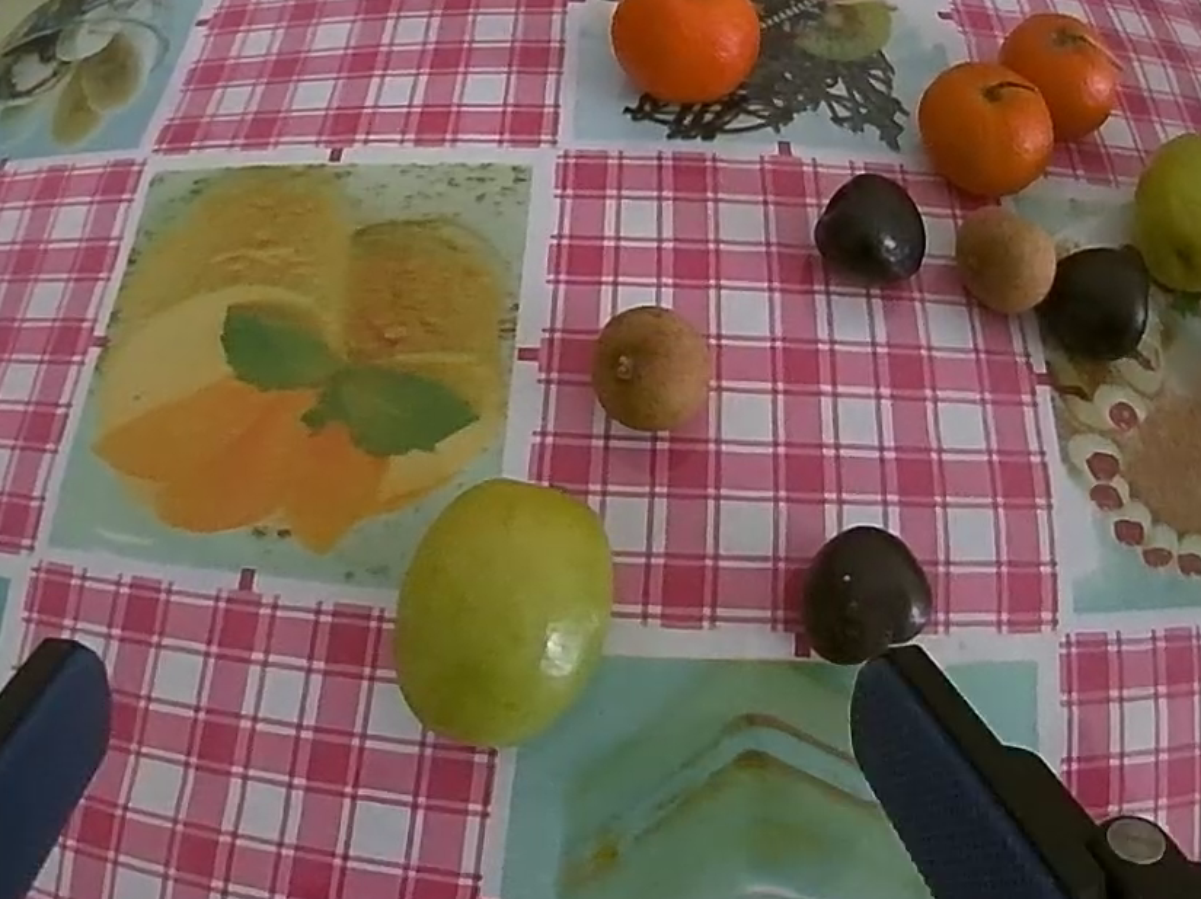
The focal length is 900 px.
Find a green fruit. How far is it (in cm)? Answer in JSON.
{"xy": [505, 613], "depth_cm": 15.2}
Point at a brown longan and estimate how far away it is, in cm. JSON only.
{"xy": [651, 368], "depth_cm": 18.0}
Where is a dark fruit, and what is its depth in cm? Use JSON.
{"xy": [862, 594], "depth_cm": 15.7}
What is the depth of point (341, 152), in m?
0.245
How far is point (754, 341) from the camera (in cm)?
20.4
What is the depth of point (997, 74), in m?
0.192
